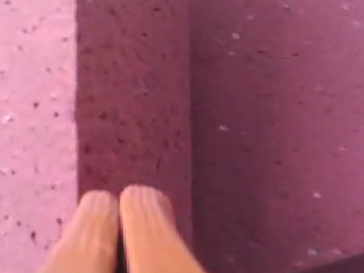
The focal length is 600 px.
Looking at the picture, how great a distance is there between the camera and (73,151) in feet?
0.430

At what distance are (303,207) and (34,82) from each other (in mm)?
95

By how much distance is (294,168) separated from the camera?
0.630ft

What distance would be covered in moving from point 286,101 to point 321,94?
0.036 ft

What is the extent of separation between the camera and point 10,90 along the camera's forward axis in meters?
0.139

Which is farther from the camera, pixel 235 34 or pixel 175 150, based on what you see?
pixel 235 34

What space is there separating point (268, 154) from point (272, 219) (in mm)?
20

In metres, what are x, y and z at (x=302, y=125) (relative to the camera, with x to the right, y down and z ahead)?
(0.037, -0.004, 0.193)

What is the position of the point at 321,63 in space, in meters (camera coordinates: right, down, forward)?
(0.044, -0.023, 0.195)

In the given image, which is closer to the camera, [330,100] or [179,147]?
[179,147]

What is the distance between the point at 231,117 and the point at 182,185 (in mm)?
39

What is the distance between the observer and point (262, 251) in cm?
19.0

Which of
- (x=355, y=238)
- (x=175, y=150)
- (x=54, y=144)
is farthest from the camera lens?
(x=355, y=238)

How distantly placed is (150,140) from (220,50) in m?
0.059

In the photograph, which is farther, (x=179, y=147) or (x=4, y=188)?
(x=179, y=147)

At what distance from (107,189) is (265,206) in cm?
7.0

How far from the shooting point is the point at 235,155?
0.193 m

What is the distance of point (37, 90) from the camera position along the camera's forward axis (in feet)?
0.445

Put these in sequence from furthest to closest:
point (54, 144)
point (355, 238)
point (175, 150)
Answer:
point (355, 238), point (175, 150), point (54, 144)

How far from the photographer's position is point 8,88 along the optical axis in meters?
0.139

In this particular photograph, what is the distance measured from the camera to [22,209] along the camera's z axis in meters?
0.139

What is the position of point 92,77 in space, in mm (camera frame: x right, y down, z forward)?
(-20, -13, 133)

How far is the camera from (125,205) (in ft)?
0.357
